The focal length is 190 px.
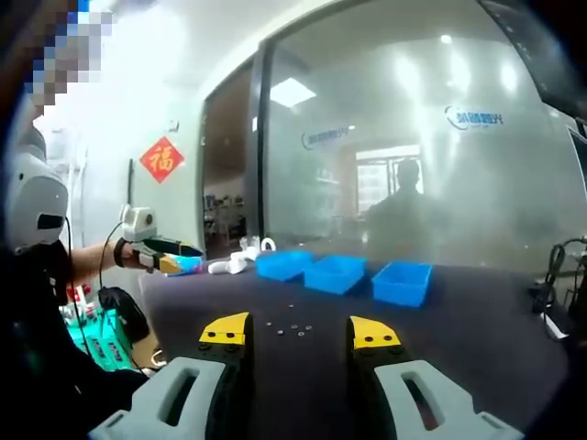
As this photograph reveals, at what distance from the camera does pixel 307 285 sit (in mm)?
477

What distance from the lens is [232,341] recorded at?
0.075 meters

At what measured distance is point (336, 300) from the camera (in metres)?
0.397

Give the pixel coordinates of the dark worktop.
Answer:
(477, 339)

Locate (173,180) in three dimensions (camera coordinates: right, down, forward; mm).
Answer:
(-1203, -425, 1475)

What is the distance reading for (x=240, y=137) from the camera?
1.273m

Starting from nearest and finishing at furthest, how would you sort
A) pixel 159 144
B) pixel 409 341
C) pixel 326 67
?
pixel 409 341 → pixel 326 67 → pixel 159 144

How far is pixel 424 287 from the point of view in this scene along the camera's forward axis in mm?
310

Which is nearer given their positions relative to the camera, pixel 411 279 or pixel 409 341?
pixel 409 341

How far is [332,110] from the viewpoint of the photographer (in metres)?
0.738

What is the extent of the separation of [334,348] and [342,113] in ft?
2.673

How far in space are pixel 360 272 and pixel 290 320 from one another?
259mm

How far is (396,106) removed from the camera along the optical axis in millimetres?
553

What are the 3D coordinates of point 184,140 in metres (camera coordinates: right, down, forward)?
(-1.158, -0.831, 1.504)

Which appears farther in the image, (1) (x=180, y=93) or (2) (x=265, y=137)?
(1) (x=180, y=93)

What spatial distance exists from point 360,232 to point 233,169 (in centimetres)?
108.2

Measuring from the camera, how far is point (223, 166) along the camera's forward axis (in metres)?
1.447

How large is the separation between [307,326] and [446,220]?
54.9 cm
